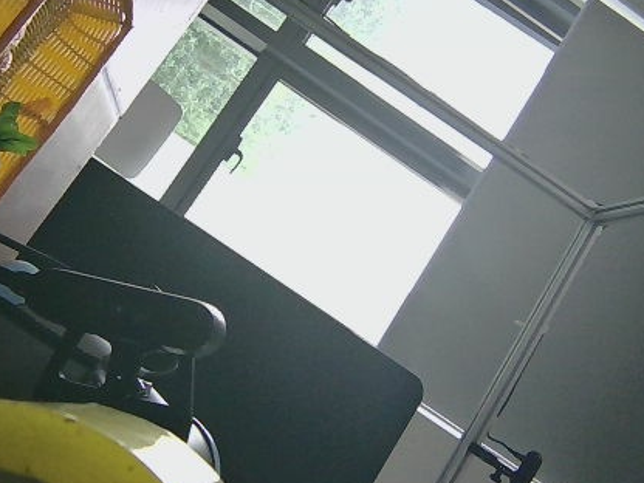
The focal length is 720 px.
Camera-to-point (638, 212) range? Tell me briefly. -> It's 1.45 m away.
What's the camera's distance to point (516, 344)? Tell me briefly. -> Roughly 1.51 m.
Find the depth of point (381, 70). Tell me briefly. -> 1.50 m from the camera.
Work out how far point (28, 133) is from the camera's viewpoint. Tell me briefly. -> 0.80 m, roughly.
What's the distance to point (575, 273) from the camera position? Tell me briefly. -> About 1.56 m.
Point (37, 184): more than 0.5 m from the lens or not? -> yes
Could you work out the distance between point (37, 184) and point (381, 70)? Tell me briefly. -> That's roughly 0.73 m.
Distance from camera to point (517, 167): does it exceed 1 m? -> yes
